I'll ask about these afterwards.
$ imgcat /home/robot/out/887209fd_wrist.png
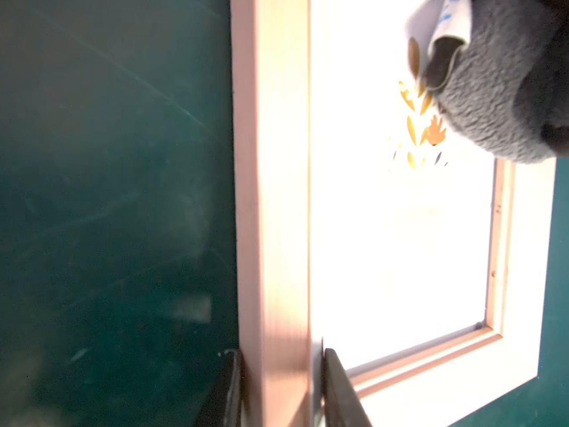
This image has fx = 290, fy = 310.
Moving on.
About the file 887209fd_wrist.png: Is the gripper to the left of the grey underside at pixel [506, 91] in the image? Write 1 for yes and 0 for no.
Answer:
1
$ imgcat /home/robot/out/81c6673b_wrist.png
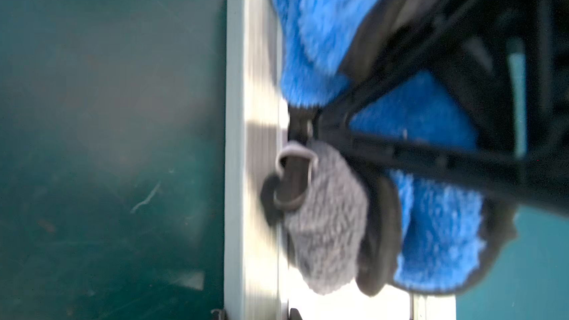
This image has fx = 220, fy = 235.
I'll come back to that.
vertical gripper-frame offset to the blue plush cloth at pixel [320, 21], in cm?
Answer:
up 9.6
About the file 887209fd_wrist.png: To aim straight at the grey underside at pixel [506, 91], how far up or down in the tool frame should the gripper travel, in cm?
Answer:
up 6.9
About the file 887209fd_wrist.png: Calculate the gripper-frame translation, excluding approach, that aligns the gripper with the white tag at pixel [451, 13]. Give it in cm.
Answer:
right 6.2; up 9.1
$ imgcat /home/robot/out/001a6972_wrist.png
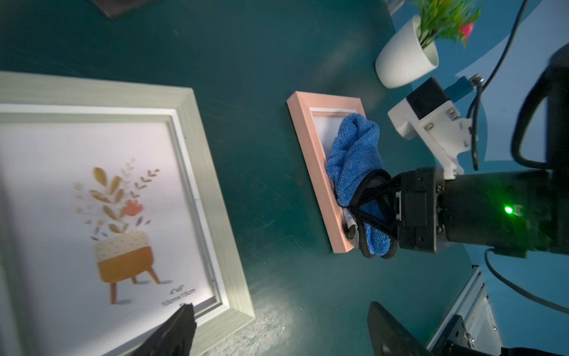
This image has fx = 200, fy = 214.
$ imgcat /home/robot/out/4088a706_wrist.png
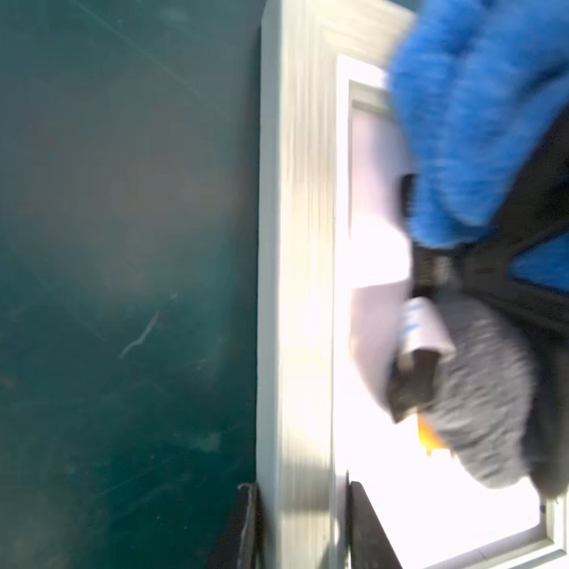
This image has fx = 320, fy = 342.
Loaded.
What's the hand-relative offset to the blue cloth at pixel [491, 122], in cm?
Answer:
right 4.4; up 8.8; forward 2.0
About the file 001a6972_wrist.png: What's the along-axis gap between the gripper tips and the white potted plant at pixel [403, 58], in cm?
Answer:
34.3
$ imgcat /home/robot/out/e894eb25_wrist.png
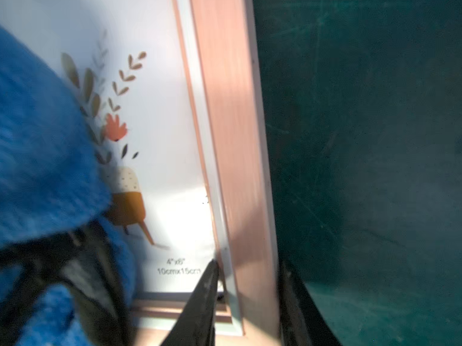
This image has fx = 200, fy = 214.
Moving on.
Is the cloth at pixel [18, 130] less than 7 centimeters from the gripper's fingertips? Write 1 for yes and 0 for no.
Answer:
0
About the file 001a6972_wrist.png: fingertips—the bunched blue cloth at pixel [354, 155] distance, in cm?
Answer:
17.6
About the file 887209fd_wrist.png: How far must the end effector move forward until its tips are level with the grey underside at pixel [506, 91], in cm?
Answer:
3.9
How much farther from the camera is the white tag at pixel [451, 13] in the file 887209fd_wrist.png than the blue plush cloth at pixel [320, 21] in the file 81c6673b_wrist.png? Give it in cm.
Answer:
3.8
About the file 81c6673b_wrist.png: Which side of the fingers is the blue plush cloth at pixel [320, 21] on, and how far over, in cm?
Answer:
right 1.9
